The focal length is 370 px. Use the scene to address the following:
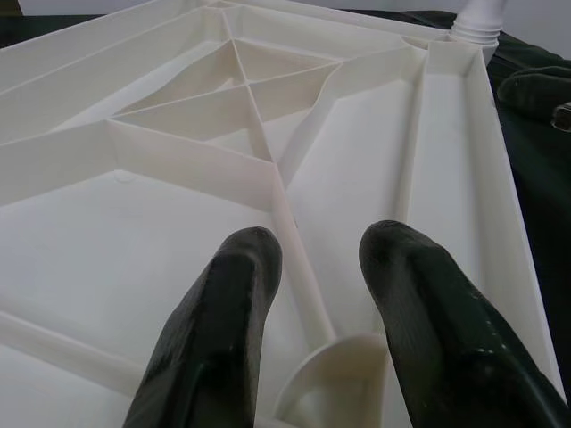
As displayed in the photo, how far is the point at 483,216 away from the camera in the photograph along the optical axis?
15.8cm

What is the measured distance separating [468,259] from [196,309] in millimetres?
116

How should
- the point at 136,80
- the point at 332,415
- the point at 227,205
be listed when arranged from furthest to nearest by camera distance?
the point at 136,80
the point at 227,205
the point at 332,415

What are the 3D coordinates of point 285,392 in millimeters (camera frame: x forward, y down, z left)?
(95, 47, 1)

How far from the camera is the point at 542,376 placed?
0.194 ft

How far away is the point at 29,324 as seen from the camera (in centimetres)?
10.7

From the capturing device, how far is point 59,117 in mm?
200

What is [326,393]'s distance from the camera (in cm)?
9.8

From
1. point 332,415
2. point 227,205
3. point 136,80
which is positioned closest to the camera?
point 332,415

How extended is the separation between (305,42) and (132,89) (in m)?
0.139

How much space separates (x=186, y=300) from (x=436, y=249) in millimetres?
52

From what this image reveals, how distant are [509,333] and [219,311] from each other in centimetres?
4.9

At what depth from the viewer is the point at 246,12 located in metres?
0.299

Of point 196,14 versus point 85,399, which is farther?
point 196,14

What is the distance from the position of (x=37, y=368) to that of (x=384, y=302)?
100mm

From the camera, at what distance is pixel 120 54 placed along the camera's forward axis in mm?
233

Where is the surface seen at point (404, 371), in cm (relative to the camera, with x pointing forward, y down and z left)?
(7.4, 3.2, -2.4)

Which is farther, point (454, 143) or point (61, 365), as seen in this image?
point (454, 143)

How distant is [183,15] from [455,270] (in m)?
0.289

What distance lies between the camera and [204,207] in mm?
161

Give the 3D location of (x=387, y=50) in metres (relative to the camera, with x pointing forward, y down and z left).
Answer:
(0.266, -0.121, -0.072)

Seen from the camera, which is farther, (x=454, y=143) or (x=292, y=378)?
(x=454, y=143)

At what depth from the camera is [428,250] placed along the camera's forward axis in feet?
0.248
